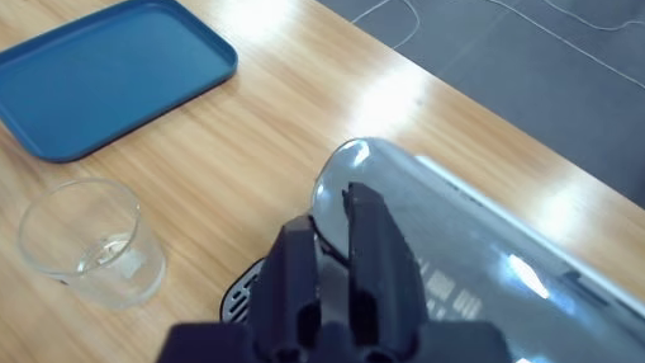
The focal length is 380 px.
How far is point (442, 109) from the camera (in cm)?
44.4
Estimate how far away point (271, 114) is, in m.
0.399
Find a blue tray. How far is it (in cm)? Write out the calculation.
Location: (85, 83)
Edge pixels: (3, 123), (203, 23)
Size in the image = sqrt((203 - 3)^2 + (123 - 23)^2) = 224 px
Physical size: about 22.6 cm
Depth = focal length * physical size / size in the image = 380 * 22.6 / 224 = 38.3 cm
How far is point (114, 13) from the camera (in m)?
0.422
